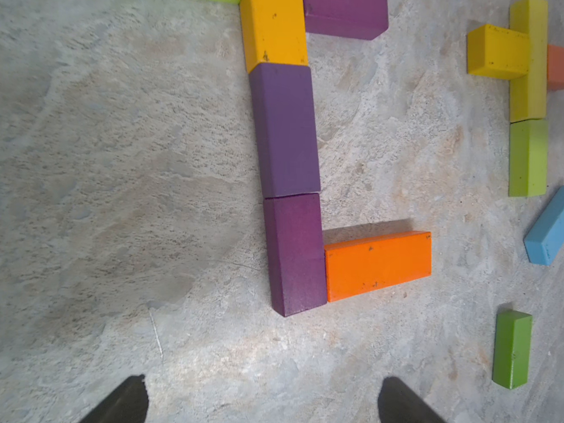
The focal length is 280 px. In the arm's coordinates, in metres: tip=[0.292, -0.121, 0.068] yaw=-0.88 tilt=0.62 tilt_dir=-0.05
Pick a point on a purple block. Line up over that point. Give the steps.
Purple block: at (291, 213)
Going straight down, the gripper lands at: (218, 328)
Gap right in the picture ~ 0.034 m
Gap up in the picture ~ 0.055 m
Picture right, in the arm's axes = (cos(yaw), sin(yaw)) = (cos(-0.88), sin(-0.88)) = (0.637, -0.771)
Picture up, in the arm's axes = (-sin(yaw), cos(yaw)) = (0.771, 0.637)
Move = gap right * picture right + gap up * picture up = 0.034 * (0.637, -0.771) + 0.055 * (0.771, 0.637) = (0.064, 0.009) m
New position = tip + move = (0.292, -0.121) + (0.064, 0.009) = (0.356, -0.112) m
Length of the move = sqrt(0.064**2 + 0.009**2) = 0.065 m
Already lined up (within 0.02 m)? 0.065 >= 0.02, so no
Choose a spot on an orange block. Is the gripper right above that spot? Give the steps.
Orange block: at (368, 264)
Going straight down, the gripper lands at: (218, 328)
Gap right in the picture ~ 0.086 m
Gap up in the picture ~ 0.027 m
Picture right, in the arm's axes = (cos(yaw), sin(yaw)) = (cos(-0.88), sin(-0.88)) = (0.637, -0.771)
Picture up, in the arm's axes = (-sin(yaw), cos(yaw)) = (0.771, 0.637)
Move = gap right * picture right + gap up * picture up = 0.086 * (0.637, -0.771) + 0.027 * (0.771, 0.637) = (0.076, -0.049) m
New position = tip + move = (0.292, -0.121) + (0.076, -0.049) = (0.368, -0.170) m
Length of the move = sqrt(0.076**2 + (-0.049)**2) = 0.090 m
Lined up (within 0.02 m)? 0.090 >= 0.02, so no
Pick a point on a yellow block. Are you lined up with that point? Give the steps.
Yellow block: at (272, 9)
Going straight down, the gripper lands at: (218, 328)
Gap right in the picture ~ 0.021 m
Gap up in the picture ~ 0.143 m
Picture right, in the arm's axes = (cos(yaw), sin(yaw)) = (cos(-0.88), sin(-0.88)) = (0.637, -0.771)
Picture up, in the arm's axes = (-sin(yaw), cos(yaw)) = (0.771, 0.637)
Move = gap right * picture right + gap up * picture up = 0.021 * (0.637, -0.771) + 0.143 * (0.771, 0.637) = (0.124, 0.075) m
New position = tip + move = (0.292, -0.121) + (0.124, 0.075) = (0.416, -0.046) m
Length of the move = sqrt(0.124**2 + 0.075**2) = 0.145 m
Lined up (within 0.02 m)? 0.145 >= 0.02, so no
